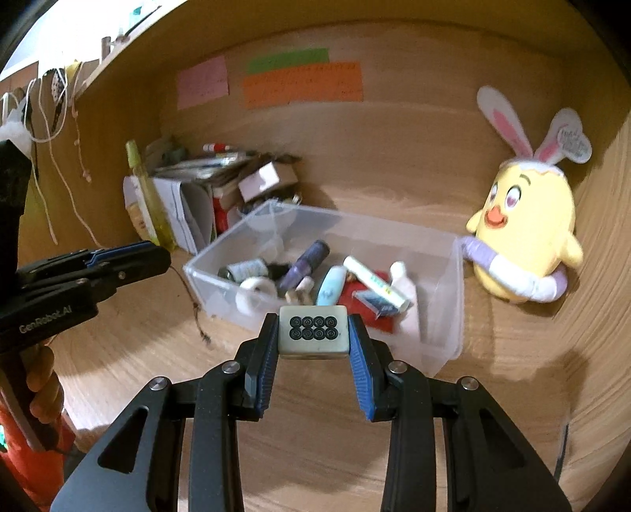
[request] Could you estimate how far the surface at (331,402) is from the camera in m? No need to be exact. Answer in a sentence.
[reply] The camera's distance to the surface at (331,402) comes out to 0.19 m.
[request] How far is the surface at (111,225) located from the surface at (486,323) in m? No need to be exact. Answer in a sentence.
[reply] The surface at (486,323) lies at a distance from the surface at (111,225) of about 0.68 m.
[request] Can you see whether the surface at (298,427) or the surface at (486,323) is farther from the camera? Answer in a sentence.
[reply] In this photo, of the surface at (298,427) and the surface at (486,323), the more distant one is the surface at (486,323).
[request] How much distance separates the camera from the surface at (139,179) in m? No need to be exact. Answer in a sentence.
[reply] From the viewpoint of this photo, the surface at (139,179) is 0.31 m away.
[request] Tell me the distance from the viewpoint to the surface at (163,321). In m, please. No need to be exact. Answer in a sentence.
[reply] The surface at (163,321) lies at roughly 0.27 m from the camera.
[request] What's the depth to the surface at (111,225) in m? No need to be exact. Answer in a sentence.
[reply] In camera coordinates, the surface at (111,225) has a depth of 0.40 m.
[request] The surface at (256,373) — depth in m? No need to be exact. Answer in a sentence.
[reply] The surface at (256,373) has a depth from the camera of 0.07 m.
